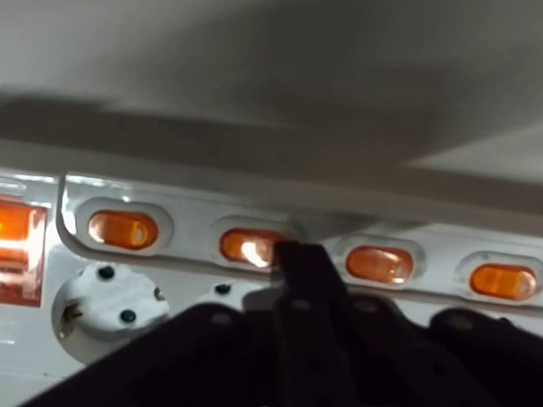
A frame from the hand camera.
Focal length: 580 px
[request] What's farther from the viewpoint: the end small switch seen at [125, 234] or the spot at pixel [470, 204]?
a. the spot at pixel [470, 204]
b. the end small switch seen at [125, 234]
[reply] a
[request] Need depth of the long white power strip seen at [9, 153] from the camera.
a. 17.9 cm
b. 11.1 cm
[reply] a
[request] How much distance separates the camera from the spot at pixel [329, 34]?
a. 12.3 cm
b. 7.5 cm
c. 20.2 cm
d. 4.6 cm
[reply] c
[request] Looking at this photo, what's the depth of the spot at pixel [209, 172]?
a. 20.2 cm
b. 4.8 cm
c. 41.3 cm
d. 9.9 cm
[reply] a
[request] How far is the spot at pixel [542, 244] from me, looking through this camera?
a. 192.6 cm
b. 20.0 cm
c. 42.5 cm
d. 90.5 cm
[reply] b
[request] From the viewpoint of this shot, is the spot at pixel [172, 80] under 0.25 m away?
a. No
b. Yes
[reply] b
